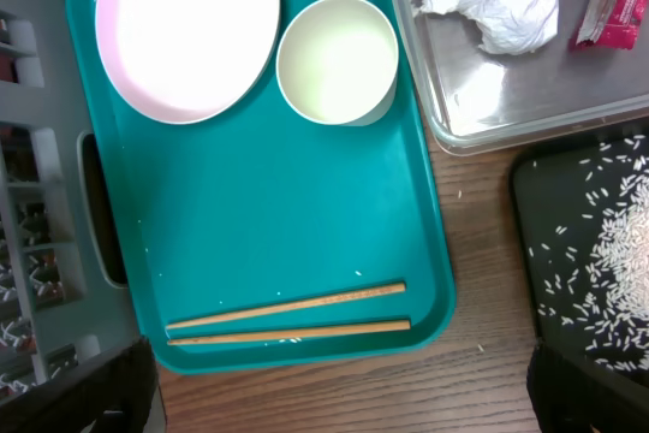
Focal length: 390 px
Question: how far forward must the claw go to be level with the pink plate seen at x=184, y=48
Measure in millimeters. Reply in plain English.
Answer: The remaining forward travel before the fingers are even with the pink plate is 313 mm.

Question: how far forward must the claw go to be level with the white cup
Measure in millimeters. Reply in plain English.
Answer: The remaining forward travel before the fingers are even with the white cup is 189 mm.

Question: how far forward must the claw go to be level with the red wrapper
Measure in millimeters. Reply in plain English.
Answer: The remaining forward travel before the fingers are even with the red wrapper is 183 mm.

Question: Is the pink plate to the gripper's left or to its right? Reply in plain English.
Answer: With the gripper as reference, the pink plate sits to the left.

